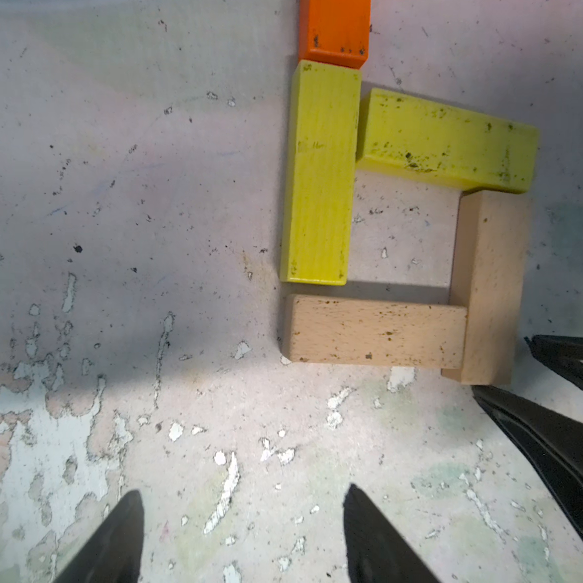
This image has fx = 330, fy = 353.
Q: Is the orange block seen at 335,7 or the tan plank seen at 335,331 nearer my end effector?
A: The tan plank
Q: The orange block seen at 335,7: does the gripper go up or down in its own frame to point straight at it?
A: Up
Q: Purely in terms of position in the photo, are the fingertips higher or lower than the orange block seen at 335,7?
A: Lower
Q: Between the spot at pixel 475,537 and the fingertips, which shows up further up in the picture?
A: The fingertips
